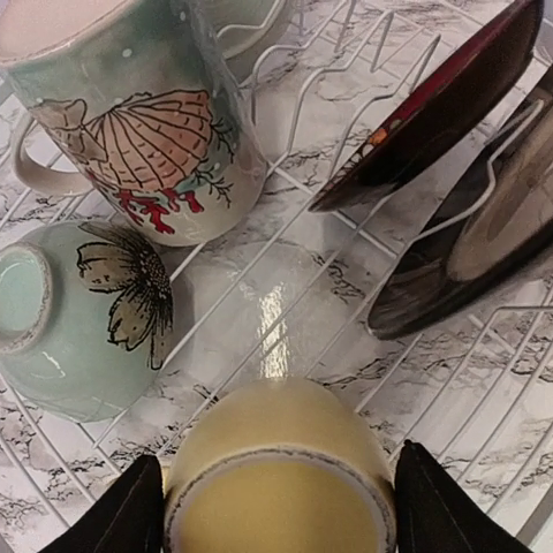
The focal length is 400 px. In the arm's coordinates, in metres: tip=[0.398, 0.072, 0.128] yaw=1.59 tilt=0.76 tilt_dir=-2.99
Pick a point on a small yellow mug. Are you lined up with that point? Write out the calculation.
Small yellow mug: at (278, 461)
Where the gripper would land if lowered vertically: (272, 475)
Offset right in the picture ~ 0.003 m
Offset up in the picture ~ 0.006 m
Picture right, in the arm's axes = (cos(yaw), sin(yaw)) = (cos(1.59), sin(1.59)) = (-0.019, 1.000)
Picture up, in the arm's axes = (-sin(yaw), cos(yaw)) = (-1.000, -0.019)
Move = offset right * picture right + offset up * picture up = 0.003 * (-0.019, 1.000) + 0.006 * (-1.000, -0.019) = (-0.006, 0.003) m
New position = tip + move = (0.398, 0.072) + (-0.006, 0.003) = (0.392, 0.075) m
Distance to move = sqrt((-0.006)**2 + 0.003**2) = 0.007 m
Lined up (within 0.02 m)? 0.007 < 0.02, so yes
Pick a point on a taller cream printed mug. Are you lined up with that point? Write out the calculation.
Taller cream printed mug: at (139, 114)
Where the gripper would land if lowered vertically: (272, 475)
Offset right in the picture ~ -0.042 m
Offset up in the picture ~ 0.109 m
Picture right, in the arm's axes = (cos(yaw), sin(yaw)) = (cos(1.59), sin(1.59)) = (-0.019, 1.000)
Picture up, in the arm's axes = (-sin(yaw), cos(yaw)) = (-1.000, -0.019)
Move = offset right * picture right + offset up * picture up = -0.042 * (-0.019, 1.000) + 0.109 * (-1.000, -0.019) = (-0.108, -0.044) m
New position = tip + move = (0.398, 0.072) + (-0.108, -0.044) = (0.290, 0.028) m
Distance to move = sqrt((-0.108)**2 + (-0.044)**2) = 0.117 m
Lined up (within 0.02 m)? 0.117 >= 0.02, so no
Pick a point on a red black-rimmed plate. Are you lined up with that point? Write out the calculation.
Red black-rimmed plate: at (427, 110)
Where the gripper would land if lowered vertically: (272, 475)
Offset right in the picture ~ 0.050 m
Offset up in the picture ~ 0.099 m
Picture right, in the arm's axes = (cos(yaw), sin(yaw)) = (cos(1.59), sin(1.59)) = (-0.019, 1.000)
Picture up, in the arm's axes = (-sin(yaw), cos(yaw)) = (-1.000, -0.019)
Move = offset right * picture right + offset up * picture up = 0.050 * (-0.019, 1.000) + 0.099 * (-1.000, -0.019) = (-0.100, 0.048) m
New position = tip + move = (0.398, 0.072) + (-0.100, 0.048) = (0.298, 0.120) m
Distance to move = sqrt((-0.100)**2 + 0.048**2) = 0.111 m
Lined up (within 0.02 m)? 0.111 >= 0.02, so no
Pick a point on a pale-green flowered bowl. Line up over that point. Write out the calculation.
Pale-green flowered bowl: at (70, 323)
Where the gripper would land if lowered vertically: (272, 475)
Offset right in the picture ~ -0.094 m
Offset up in the picture ~ 0.050 m
Picture right, in the arm's axes = (cos(yaw), sin(yaw)) = (cos(1.59), sin(1.59)) = (-0.019, 1.000)
Picture up, in the arm's axes = (-sin(yaw), cos(yaw)) = (-1.000, -0.019)
Move = offset right * picture right + offset up * picture up = -0.094 * (-0.019, 1.000) + 0.050 * (-1.000, -0.019) = (-0.048, -0.095) m
New position = tip + move = (0.398, 0.072) + (-0.048, -0.095) = (0.350, -0.023) m
Distance to move = sqrt((-0.048)**2 + (-0.095)**2) = 0.106 m
Already lined up (within 0.02 m)? 0.106 >= 0.02, so no
